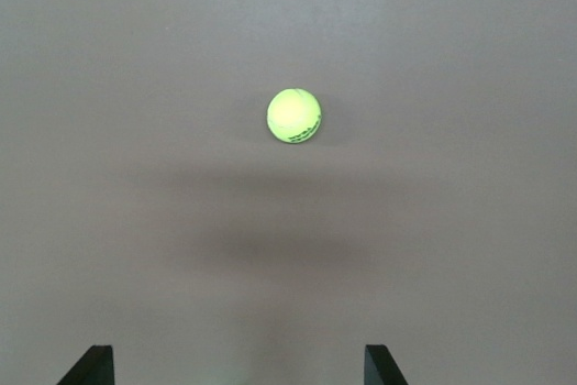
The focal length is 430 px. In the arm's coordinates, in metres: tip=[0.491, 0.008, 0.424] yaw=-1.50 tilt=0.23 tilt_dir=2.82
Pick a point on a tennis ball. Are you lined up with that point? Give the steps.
Tennis ball: at (293, 114)
Spot straight below the gripper: (287, 142)
Offset right in the picture ≈ 0.010 m
Offset up in the picture ≈ 0.042 m
Picture right, in the arm's axes = (cos(yaw), sin(yaw)) = (cos(-1.50), sin(-1.50)) = (0.071, -0.997)
Picture up, in the arm's axes = (-sin(yaw), cos(yaw)) = (0.997, 0.071)
Move = offset right · picture right + offset up · picture up = 0.010 · (0.071, -0.997) + 0.042 · (0.997, 0.071) = (0.043, -0.007) m
Goal = tip + move = (0.491, 0.008) + (0.043, -0.007) = (0.534, 0.001) m
Distance to move = √(0.043² + (-0.007)²) = 0.044 m
Lined up (within 0.02 m)? 0.044 ≥ 0.02, so no
